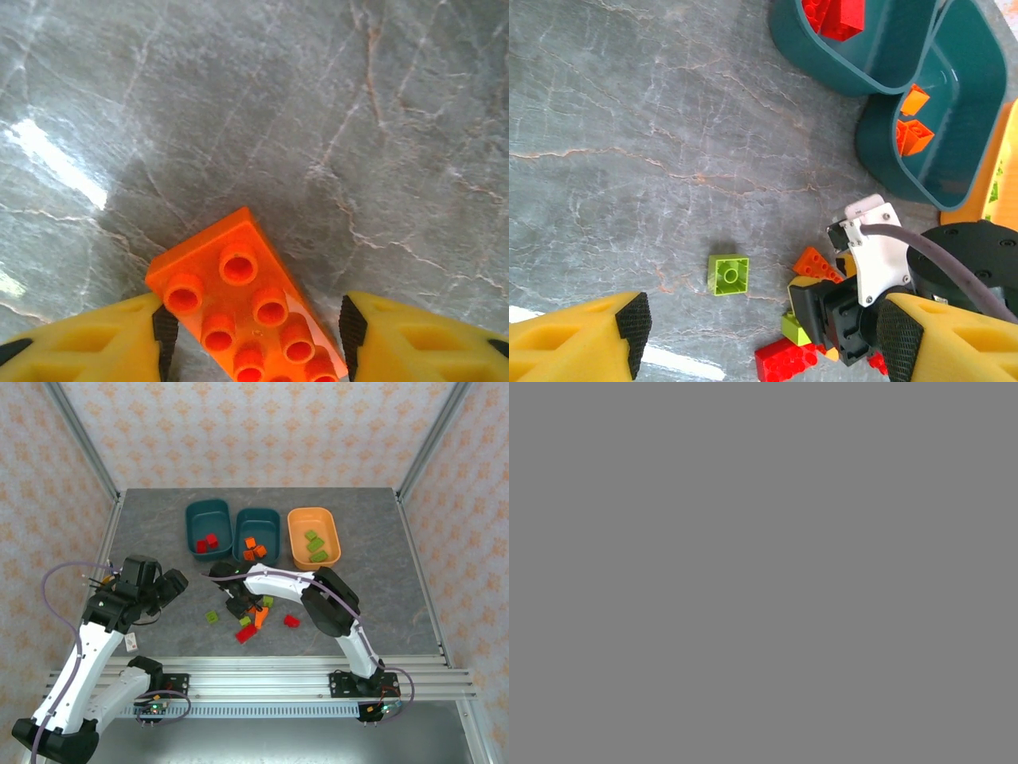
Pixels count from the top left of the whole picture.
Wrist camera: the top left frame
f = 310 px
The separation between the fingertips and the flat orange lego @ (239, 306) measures 12 millimeters.
